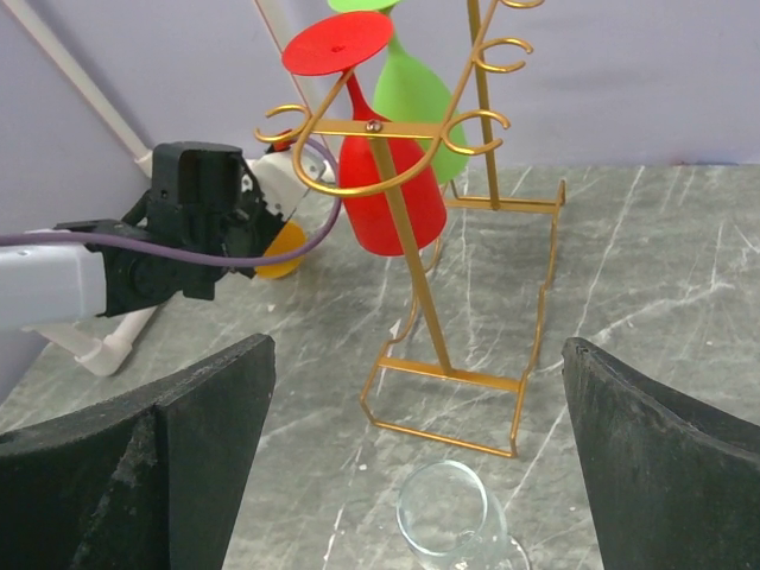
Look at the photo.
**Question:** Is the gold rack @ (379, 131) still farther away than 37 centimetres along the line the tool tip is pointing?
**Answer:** No

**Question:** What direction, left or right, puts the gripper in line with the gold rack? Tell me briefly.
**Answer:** For the gold rack, it's left.

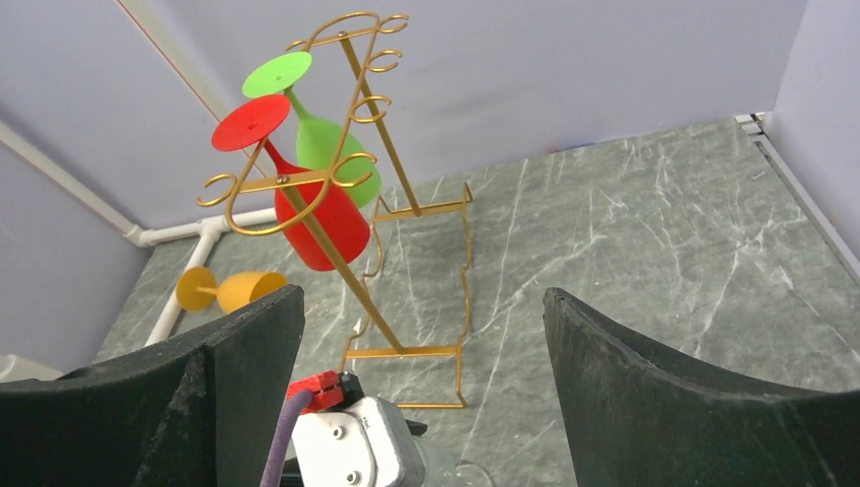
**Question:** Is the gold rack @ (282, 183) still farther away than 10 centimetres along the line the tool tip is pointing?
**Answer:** Yes

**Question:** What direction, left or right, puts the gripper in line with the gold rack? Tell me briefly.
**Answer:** For the gold rack, it's left.

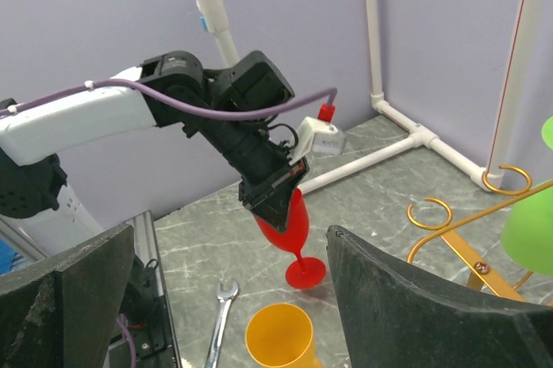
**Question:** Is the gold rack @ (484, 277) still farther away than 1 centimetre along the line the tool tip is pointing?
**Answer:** Yes

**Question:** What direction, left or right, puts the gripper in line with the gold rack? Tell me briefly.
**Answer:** For the gold rack, it's right.

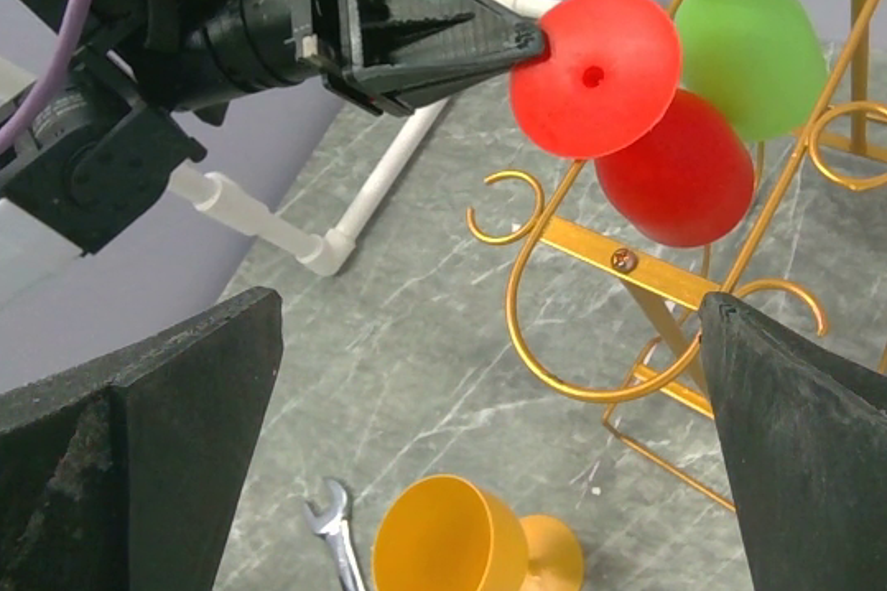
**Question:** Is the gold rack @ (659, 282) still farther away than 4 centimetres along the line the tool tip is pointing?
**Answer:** Yes

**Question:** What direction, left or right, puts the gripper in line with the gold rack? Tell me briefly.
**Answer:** For the gold rack, it's right.

